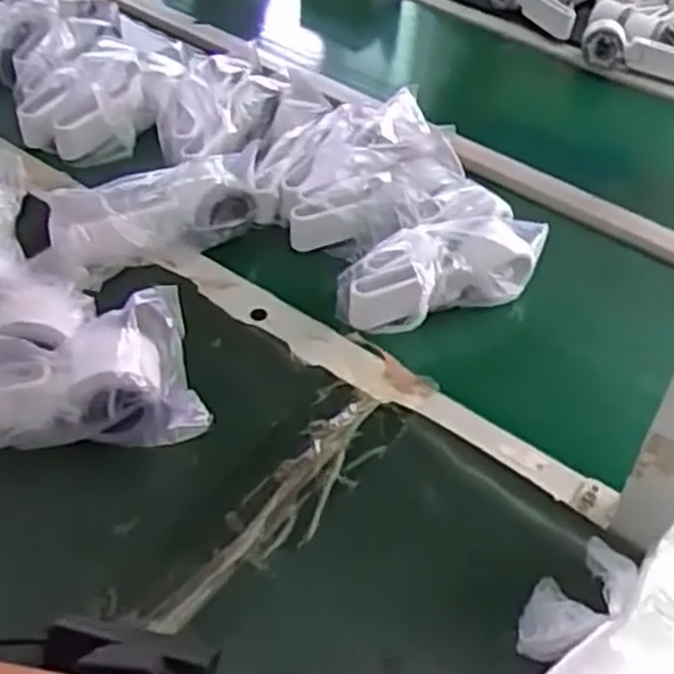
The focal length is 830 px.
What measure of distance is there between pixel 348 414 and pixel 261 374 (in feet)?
0.249

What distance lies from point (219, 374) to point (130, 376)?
8.7 cm

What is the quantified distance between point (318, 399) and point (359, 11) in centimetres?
91.1

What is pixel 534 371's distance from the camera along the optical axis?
75.3 cm

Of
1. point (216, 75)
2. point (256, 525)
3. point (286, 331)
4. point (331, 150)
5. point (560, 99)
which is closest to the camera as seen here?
point (256, 525)

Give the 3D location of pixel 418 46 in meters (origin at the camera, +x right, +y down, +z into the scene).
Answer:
(0.133, -0.480, 1.318)

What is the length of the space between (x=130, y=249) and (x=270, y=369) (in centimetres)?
15.7

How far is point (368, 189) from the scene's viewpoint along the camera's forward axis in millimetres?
730

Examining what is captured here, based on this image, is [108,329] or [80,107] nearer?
[108,329]

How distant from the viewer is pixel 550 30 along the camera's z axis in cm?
114.0

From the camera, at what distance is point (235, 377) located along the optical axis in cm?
62.9

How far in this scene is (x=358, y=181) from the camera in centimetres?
74.1

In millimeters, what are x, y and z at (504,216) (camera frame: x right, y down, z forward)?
(151, -108, 727)

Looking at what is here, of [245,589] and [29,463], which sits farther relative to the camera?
[29,463]

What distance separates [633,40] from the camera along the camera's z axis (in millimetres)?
1053

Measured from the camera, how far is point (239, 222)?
2.417 feet

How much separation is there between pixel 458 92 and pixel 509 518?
0.974 meters

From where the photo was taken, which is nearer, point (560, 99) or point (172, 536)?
point (172, 536)

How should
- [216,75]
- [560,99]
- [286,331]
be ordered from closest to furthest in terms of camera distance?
1. [286,331]
2. [216,75]
3. [560,99]

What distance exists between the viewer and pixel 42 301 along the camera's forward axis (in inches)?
23.35

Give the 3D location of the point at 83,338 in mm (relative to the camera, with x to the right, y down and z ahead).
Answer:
(-164, -1, 572)

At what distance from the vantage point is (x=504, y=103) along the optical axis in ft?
4.254

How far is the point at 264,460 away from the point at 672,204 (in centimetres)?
94.9
